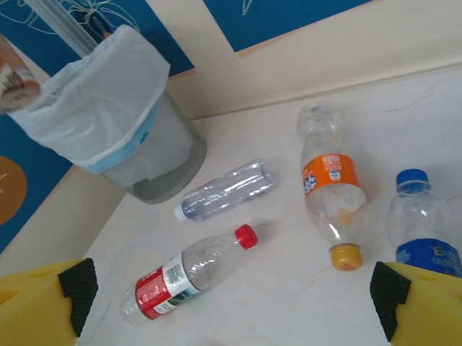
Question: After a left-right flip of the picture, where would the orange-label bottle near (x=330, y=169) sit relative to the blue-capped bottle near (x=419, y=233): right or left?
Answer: Right.

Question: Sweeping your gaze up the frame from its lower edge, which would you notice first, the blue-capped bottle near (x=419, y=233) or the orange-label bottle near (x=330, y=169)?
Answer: The blue-capped bottle.

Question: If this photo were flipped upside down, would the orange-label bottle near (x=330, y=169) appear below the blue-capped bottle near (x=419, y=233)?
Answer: Yes.

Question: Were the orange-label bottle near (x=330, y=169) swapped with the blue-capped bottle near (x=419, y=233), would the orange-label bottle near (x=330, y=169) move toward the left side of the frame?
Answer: No.

